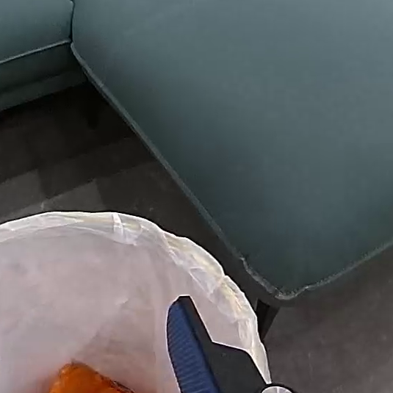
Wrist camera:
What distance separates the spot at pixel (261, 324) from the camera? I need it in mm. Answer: 705 mm
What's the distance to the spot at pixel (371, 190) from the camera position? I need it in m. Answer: 0.52 m
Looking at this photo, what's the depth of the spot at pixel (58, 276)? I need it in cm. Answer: 36 cm
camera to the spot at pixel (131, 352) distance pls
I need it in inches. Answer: 16 in
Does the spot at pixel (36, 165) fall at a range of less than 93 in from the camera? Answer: Yes
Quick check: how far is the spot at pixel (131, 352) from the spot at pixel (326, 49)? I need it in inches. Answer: 21 in
